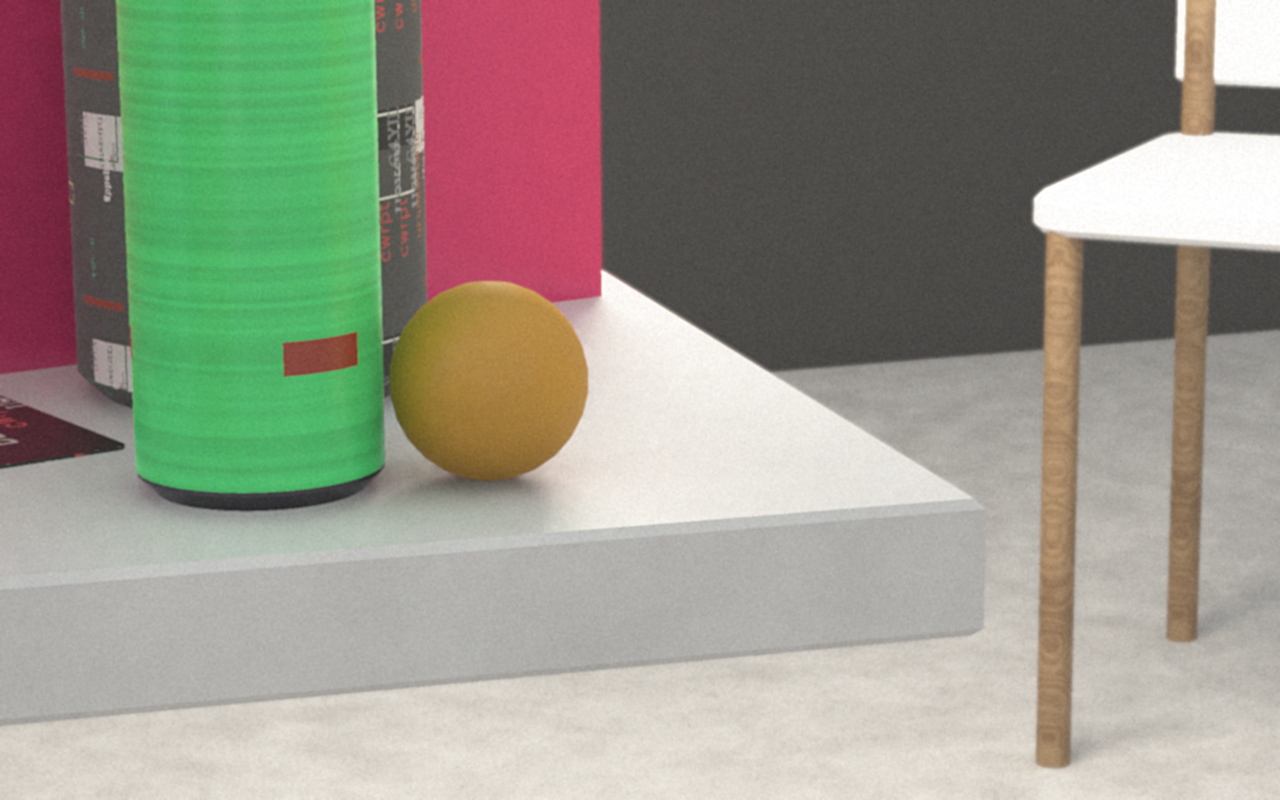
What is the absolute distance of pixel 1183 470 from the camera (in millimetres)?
2843

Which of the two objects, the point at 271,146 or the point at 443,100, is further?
the point at 443,100

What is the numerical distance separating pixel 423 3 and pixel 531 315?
20.1 centimetres

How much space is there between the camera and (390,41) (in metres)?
0.74

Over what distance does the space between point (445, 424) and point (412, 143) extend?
11.5cm

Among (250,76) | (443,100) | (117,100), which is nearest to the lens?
(250,76)

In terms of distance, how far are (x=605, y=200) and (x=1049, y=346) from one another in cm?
150.6

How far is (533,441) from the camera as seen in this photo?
0.67 m

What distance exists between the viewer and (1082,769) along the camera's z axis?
253.8 cm

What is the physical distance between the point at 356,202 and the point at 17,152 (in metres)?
0.17

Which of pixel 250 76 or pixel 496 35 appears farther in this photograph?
pixel 496 35

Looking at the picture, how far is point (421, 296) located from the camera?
2.532 feet

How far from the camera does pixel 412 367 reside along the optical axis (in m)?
0.67

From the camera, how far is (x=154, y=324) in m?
0.66

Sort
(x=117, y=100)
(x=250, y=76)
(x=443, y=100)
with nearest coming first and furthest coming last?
(x=250, y=76) < (x=117, y=100) < (x=443, y=100)

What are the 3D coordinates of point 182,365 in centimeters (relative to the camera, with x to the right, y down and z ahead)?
(-9.4, -0.7, 65.4)

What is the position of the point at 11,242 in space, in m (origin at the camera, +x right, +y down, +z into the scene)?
(-0.157, -0.039, 0.793)

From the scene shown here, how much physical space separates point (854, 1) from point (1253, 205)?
5.353ft

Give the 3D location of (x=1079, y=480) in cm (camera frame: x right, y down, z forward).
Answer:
(48.0, 8.8, 347.5)

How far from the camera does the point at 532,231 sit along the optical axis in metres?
0.88

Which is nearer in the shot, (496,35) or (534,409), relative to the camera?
(534,409)

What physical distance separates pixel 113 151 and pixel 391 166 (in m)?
0.07

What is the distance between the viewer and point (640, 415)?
748 millimetres
